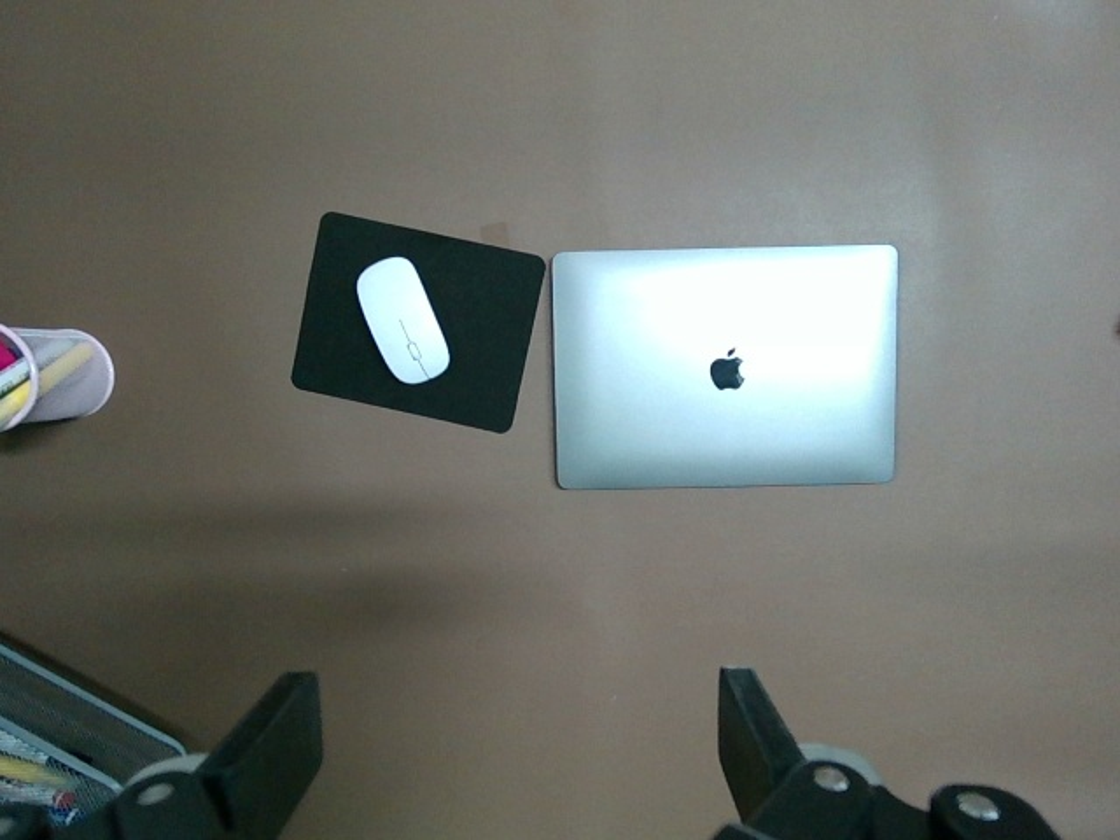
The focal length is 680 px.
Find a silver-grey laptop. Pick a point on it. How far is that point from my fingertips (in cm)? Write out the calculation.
Where the fingertips would meet: at (522, 683), depth: about 16.4 cm
Silver-grey laptop: at (718, 366), depth: about 60.1 cm
Forward = object depth - fingertip depth = 60.1 - 16.4 = 43.7 cm
Right of the fingertips: about 14.6 cm
Down from the fingertips: about -11.6 cm
Straight-line distance = sqrt(forward^2 + right^2 + down^2) = sqrt(43.7^2 + 14.6^2 + (-11.6)^2) = 47.5 cm
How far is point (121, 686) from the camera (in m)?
0.649
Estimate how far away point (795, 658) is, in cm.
62.9
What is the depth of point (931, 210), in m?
0.590
